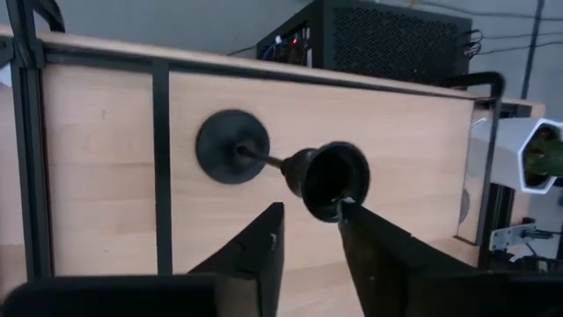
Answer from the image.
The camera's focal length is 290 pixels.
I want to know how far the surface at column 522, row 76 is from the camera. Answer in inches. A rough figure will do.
82 inches
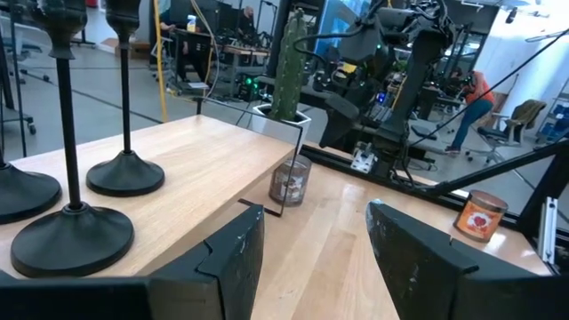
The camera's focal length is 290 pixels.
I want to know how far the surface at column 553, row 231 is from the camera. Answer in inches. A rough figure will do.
25 inches
